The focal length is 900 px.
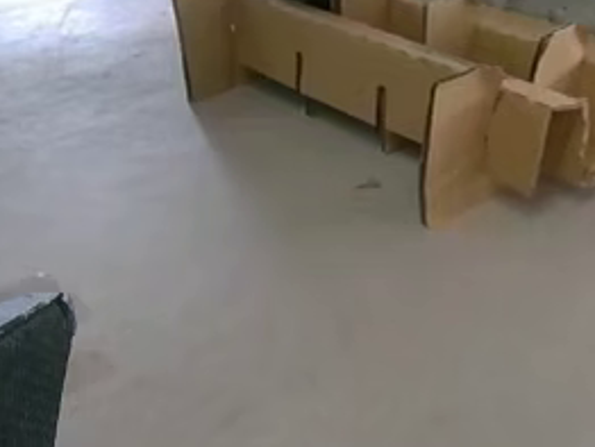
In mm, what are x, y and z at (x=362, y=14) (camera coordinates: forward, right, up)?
(339, 25, 78)

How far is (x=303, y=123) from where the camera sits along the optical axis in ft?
1.11

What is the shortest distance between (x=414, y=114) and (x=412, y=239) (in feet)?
0.17

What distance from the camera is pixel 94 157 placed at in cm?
32.6

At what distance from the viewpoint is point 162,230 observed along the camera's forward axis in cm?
28.3

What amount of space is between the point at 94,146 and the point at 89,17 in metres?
0.14

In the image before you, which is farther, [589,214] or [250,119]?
[250,119]

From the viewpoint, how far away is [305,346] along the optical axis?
0.756ft

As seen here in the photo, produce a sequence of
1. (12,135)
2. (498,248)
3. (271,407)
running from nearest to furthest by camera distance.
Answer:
(271,407) < (498,248) < (12,135)

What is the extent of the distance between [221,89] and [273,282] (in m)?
0.13

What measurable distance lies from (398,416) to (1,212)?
15.8 centimetres

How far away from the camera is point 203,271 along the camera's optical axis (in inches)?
10.30

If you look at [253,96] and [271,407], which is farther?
[253,96]

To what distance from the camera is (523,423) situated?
7.95 inches

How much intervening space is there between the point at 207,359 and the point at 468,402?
0.07 m

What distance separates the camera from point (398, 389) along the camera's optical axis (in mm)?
215

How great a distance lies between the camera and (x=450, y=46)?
315 millimetres

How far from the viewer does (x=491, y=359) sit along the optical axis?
221mm

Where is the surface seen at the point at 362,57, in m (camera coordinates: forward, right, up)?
(0.309, 0.022, 0.056)

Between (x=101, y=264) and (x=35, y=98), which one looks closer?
(x=101, y=264)

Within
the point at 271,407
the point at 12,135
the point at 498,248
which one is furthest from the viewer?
the point at 12,135

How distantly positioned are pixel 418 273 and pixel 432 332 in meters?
0.03

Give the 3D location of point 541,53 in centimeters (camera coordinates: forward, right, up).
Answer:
(28.5, 7.7, 5.4)
